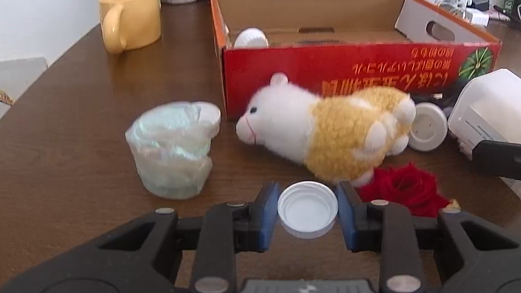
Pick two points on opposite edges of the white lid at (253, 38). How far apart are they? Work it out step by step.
Physical span ≈ 3.6 cm
Edges: (236, 38), (266, 38)
Span in the image = 266 - 236 = 30 px
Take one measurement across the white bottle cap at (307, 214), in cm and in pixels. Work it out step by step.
Physical span ≈ 2.5 cm
Edges: (307, 181), (307, 239)
Span in the image = 239 - 181 = 58 px
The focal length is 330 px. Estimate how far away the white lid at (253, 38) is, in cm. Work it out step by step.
Distance from the camera = focal length × physical span / span in the image = 330 × 3.6 / 30 = 39.6 cm
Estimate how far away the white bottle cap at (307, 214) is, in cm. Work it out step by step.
Distance from the camera = focal length × physical span / span in the image = 330 × 2.5 / 58 = 14.2 cm
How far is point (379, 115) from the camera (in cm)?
22.5
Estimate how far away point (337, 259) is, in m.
0.18
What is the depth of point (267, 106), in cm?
24.1
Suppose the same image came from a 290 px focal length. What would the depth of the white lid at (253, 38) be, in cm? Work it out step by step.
Distance from the camera = focal length × physical span / span in the image = 290 × 3.6 / 30 = 34.8 cm
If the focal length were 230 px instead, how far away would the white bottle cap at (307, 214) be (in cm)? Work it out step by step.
Distance from the camera = focal length × physical span / span in the image = 230 × 2.5 / 58 = 9.9 cm
